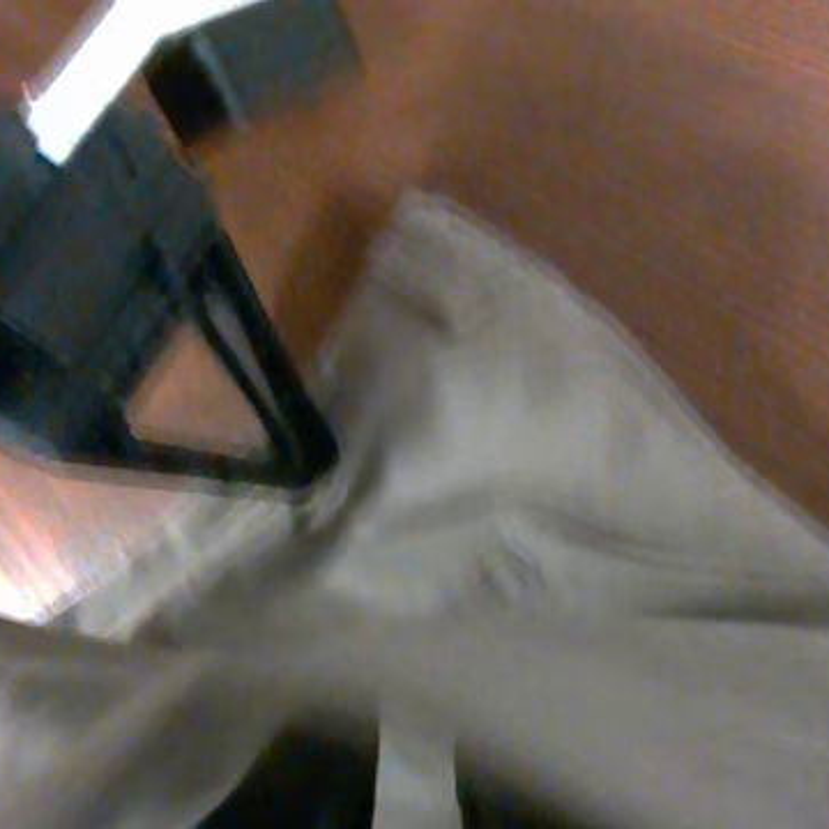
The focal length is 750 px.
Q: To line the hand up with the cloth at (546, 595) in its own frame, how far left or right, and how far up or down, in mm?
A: The gripper should go 32 mm right and 47 mm down.
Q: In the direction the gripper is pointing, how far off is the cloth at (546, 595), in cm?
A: It's 7.8 cm.
